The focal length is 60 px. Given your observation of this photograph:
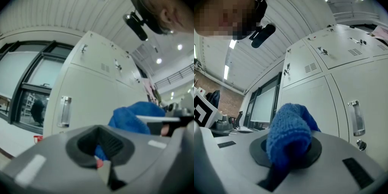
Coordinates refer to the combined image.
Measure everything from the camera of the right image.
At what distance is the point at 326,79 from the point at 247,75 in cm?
342.7

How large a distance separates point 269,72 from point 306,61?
2210mm

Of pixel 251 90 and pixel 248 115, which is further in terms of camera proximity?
pixel 251 90

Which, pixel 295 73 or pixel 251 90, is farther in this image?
pixel 251 90

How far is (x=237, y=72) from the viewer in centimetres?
217.1

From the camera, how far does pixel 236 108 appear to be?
2.936 meters

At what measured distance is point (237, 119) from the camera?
2008mm

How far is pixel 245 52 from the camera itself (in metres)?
1.478

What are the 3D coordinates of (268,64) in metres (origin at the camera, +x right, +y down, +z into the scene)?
(-0.943, -1.363, 2.133)

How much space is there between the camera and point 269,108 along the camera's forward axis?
174.0 cm

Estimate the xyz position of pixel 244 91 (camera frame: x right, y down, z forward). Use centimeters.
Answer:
(-336.1, -39.8, 342.4)

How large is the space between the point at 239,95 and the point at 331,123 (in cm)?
492.0

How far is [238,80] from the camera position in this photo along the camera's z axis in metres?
2.627

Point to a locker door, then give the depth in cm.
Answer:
[318, 99], 21.8 cm

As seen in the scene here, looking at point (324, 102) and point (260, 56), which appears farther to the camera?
point (260, 56)

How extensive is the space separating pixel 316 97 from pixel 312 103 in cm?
3.2

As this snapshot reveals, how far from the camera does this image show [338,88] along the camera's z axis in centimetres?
18.4

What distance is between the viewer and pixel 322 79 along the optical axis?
23.8 centimetres

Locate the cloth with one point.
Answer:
(289, 128)
